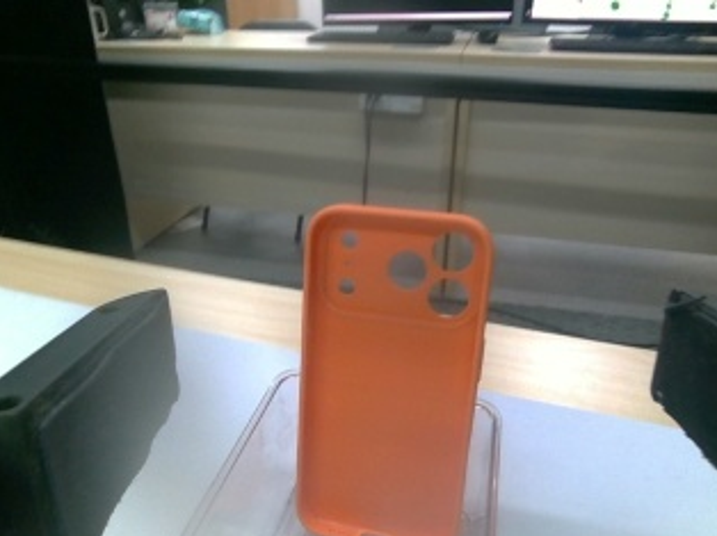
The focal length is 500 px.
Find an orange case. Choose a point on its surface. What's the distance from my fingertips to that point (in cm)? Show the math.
Where the fingertips would meet: pixel (408, 301), depth ≈ 11.2 cm
Orange case: pixel (391, 345), depth ≈ 21.2 cm
Forward = object depth − fingertip depth = 21.2 − 11.2 = 10.0 cm
Right of the fingertips ≈ 0.1 cm
Down from the fingertips ≈ 2.5 cm
Straight-line distance = √(forward² + right² + down²) = √(10.0² + 0.1² + 2.5²) = 10.3 cm
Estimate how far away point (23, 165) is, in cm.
133.1
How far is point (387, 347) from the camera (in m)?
0.212
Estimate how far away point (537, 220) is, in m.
1.422
